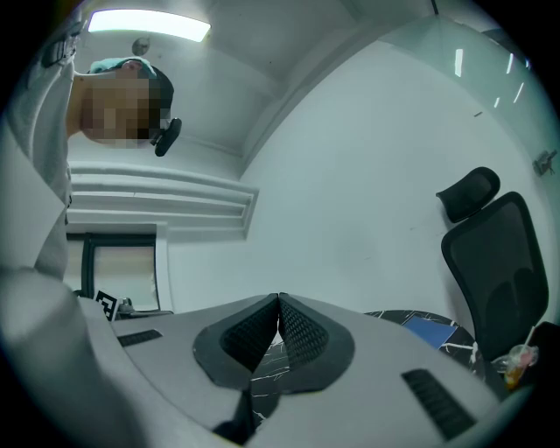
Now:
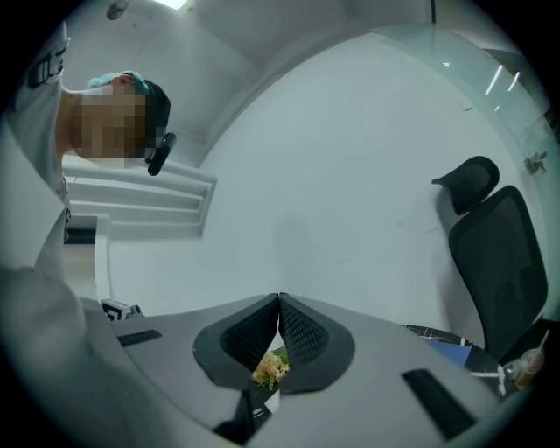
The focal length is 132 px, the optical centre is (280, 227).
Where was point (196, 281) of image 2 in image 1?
[241, 276]
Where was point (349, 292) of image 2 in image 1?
[371, 284]
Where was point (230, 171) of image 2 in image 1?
[270, 184]
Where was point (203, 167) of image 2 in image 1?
[244, 179]
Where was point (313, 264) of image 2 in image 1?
[342, 261]
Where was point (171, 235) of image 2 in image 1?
[221, 238]
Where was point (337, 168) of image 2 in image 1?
[361, 184]
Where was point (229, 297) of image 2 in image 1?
[271, 290]
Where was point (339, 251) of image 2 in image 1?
[362, 251]
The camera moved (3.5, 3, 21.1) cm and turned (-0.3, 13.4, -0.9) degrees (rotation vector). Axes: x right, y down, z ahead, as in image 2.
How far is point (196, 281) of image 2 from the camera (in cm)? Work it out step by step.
Same point in image 1: (241, 276)
Lens distortion: too large to triangulate
Depth ~ 112.7 cm
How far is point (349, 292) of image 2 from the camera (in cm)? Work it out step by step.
Same point in image 1: (371, 284)
Lens distortion: too large to triangulate
Depth ~ 53.7 cm
